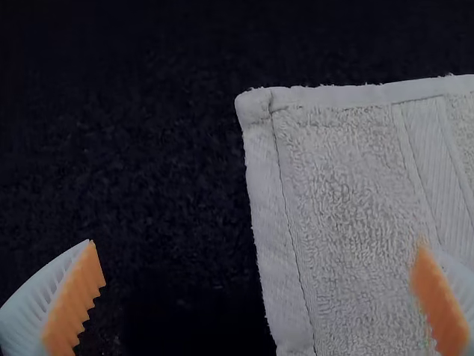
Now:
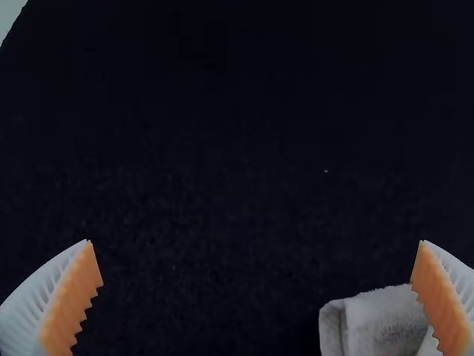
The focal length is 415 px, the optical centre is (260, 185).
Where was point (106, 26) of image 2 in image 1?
out of view
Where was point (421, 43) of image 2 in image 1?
out of view
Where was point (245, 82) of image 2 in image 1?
[93, 140]
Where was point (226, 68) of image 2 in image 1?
[60, 113]
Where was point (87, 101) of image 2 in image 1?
out of view
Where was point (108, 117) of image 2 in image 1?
out of view
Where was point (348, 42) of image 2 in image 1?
out of view
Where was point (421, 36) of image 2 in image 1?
out of view
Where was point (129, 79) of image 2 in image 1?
out of view
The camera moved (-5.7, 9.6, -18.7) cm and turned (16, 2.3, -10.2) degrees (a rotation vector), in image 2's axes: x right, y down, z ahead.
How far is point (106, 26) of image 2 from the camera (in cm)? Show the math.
In image 1: out of view, so can't triangulate
Estimated depth ≈ 35.4 cm
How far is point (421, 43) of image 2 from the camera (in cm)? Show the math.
In image 1: out of view, so can't triangulate
Estimated depth ≈ 40.1 cm
